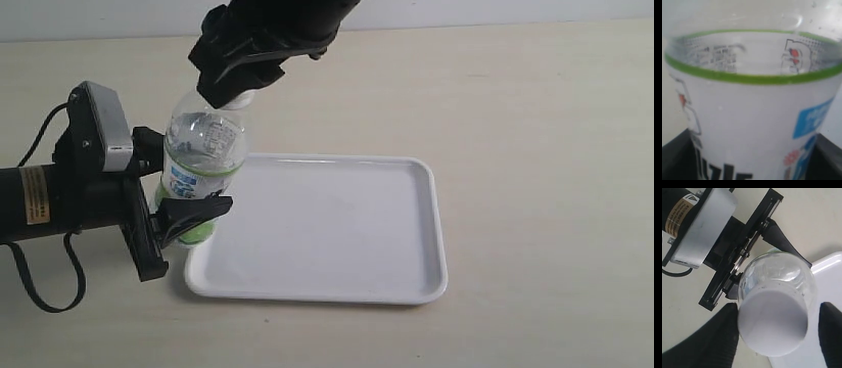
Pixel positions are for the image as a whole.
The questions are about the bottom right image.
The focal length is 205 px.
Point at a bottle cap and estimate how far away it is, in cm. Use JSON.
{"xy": [772, 323], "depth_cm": 10.2}
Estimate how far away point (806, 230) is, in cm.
36.9
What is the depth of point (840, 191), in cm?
38.1
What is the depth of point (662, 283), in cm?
38.5
